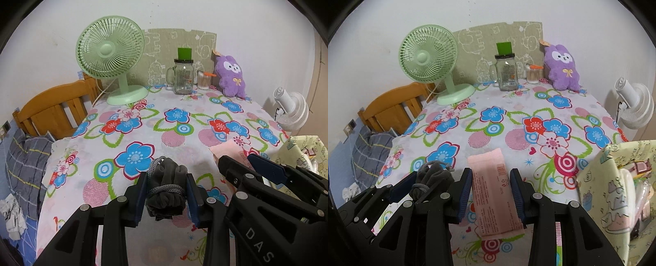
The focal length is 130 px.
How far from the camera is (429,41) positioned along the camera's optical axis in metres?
0.25

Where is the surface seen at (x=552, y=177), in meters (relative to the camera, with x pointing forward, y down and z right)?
(0.189, 0.063, 0.103)

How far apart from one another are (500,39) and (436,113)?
40.7 cm

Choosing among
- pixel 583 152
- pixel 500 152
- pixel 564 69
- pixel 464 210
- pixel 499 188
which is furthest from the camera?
pixel 564 69

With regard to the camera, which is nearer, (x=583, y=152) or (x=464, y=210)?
(x=464, y=210)

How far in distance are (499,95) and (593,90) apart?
1.843ft

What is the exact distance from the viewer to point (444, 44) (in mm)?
272

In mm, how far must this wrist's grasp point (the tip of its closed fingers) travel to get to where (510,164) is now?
102

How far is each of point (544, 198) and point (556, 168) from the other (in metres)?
0.15

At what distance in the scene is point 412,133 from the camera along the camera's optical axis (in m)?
0.36

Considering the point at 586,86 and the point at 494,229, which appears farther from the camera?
the point at 586,86

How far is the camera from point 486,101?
41.2 centimetres

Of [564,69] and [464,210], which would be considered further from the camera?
[564,69]

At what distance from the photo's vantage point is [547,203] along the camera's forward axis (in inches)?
2.66

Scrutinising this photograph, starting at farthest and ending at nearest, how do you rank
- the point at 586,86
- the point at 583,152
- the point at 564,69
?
the point at 586,86
the point at 564,69
the point at 583,152

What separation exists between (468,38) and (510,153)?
20.31 inches

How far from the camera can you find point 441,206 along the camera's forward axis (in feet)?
0.22

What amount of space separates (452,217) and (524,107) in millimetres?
344

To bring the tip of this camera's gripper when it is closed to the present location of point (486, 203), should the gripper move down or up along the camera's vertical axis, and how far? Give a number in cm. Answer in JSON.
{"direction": "down", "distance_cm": 2.1}

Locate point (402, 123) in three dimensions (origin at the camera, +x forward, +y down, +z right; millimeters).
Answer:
(741, -121, -640)

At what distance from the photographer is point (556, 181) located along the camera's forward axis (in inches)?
7.18

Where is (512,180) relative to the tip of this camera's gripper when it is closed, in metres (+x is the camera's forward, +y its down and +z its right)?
(-0.021, 0.000, 0.018)

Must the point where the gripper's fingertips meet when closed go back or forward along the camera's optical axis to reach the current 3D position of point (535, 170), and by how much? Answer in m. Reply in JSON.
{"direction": "forward", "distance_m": 0.076}

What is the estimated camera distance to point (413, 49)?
0.26 metres

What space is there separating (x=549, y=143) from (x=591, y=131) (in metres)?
0.13

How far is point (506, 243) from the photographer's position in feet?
0.43

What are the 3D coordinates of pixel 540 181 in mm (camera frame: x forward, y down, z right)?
(190, 68, 83)
